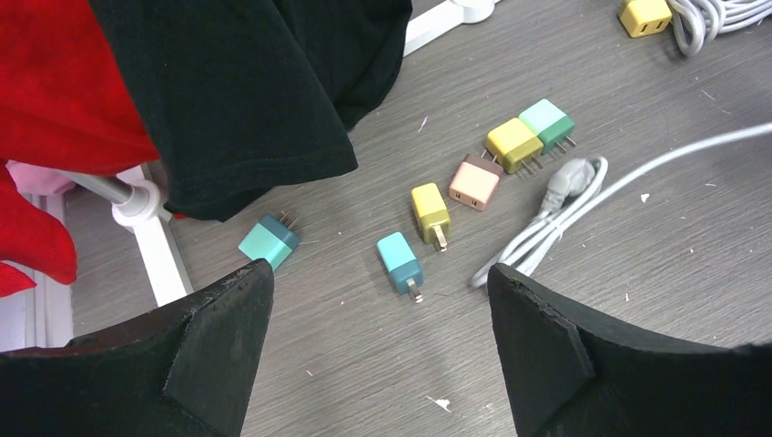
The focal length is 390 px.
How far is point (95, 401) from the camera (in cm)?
5.8
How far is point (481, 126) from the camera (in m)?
0.441
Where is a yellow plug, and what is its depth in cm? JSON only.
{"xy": [430, 208], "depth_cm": 36.4}
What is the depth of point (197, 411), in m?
0.089
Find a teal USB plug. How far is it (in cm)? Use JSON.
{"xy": [406, 273], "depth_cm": 34.3}
